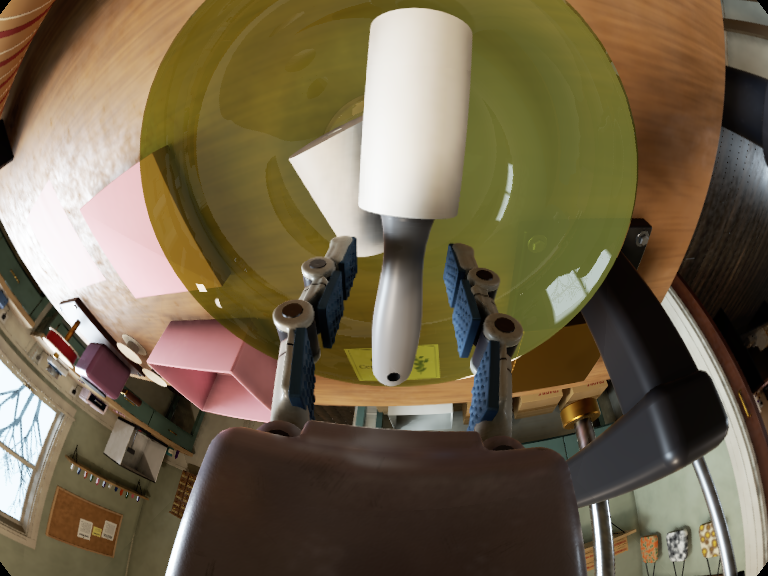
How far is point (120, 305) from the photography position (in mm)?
387

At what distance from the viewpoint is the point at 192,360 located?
31.4cm

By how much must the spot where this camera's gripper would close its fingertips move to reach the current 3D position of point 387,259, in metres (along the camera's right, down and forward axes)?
(-0.006, -0.009, 0.011)

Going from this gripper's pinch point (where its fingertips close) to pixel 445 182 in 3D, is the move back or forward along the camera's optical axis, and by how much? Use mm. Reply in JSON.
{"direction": "back", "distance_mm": 22}

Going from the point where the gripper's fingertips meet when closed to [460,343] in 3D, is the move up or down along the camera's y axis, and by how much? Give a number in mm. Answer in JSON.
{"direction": "down", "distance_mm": 29}

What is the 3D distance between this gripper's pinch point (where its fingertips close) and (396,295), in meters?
0.02

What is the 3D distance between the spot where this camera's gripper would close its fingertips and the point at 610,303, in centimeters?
16.7

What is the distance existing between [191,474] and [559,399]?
3.06 metres

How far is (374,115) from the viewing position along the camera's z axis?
0.361 ft

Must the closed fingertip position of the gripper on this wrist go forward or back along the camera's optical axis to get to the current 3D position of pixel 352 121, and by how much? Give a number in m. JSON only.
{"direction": "forward", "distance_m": 0.031}

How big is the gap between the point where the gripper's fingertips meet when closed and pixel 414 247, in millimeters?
17

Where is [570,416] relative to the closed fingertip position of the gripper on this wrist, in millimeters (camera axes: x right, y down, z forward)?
(195, 146, 101)

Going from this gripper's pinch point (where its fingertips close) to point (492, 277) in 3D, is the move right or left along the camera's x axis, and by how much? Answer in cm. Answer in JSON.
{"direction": "right", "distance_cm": 3.9}

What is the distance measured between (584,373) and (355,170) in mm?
415

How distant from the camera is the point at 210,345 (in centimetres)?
33.0

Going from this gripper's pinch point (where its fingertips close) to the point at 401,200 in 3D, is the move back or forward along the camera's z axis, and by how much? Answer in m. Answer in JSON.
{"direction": "back", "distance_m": 0.021}

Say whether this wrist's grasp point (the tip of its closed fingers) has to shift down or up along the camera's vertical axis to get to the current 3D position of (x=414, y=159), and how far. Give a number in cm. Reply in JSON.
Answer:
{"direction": "up", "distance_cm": 4.7}

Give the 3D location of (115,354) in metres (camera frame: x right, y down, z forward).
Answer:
(-0.741, 0.183, 0.519)

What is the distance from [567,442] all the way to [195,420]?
124.21 inches

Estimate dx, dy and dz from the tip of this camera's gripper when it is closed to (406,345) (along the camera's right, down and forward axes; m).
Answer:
(0.005, 0.042, 0.031)
